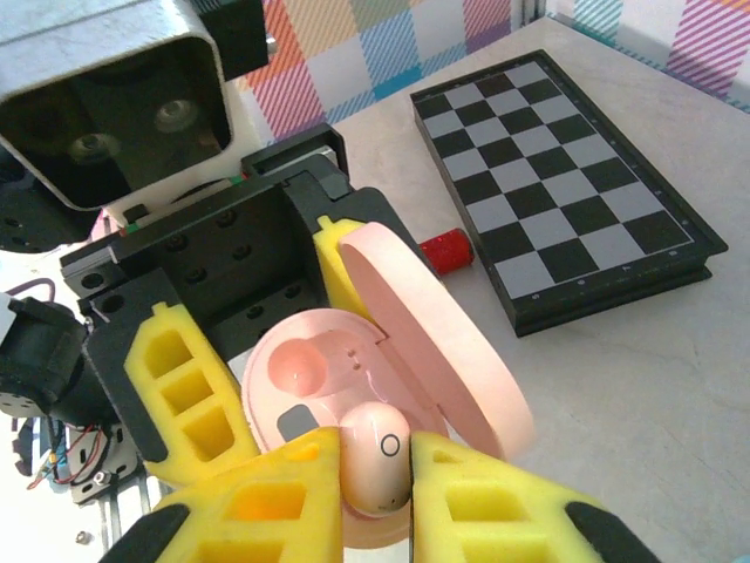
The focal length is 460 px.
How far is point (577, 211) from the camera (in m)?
0.431
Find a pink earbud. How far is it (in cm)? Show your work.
Location: (376, 480)
Opposite edges: (374, 402), (376, 516)
Size in pixels = sqrt((376 - 374)**2 + (516 - 402)**2) = 114 px
Real size ~ 2.1 cm
Depth = focal length * real size / size in pixels = 460 * 2.1 / 114 = 8.5 cm
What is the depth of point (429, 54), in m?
0.738
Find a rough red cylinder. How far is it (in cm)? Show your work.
Location: (449, 251)
Opposite edges: (441, 234), (456, 269)
Size in pixels = sqrt((456 - 441)**2 + (269 - 234)**2) = 38 px
Real size ~ 3.7 cm
Depth = focal length * real size / size in pixels = 460 * 3.7 / 38 = 44.8 cm
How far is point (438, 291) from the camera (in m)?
0.083
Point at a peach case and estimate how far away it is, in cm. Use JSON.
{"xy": [394, 354], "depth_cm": 11.6}
